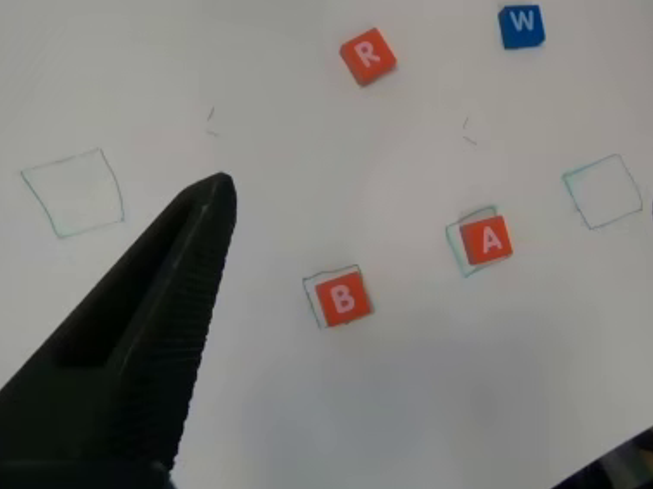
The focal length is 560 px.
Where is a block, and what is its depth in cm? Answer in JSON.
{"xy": [367, 52], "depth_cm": 39.8}
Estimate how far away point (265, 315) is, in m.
0.374
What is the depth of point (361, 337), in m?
0.388
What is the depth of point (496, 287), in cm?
41.6
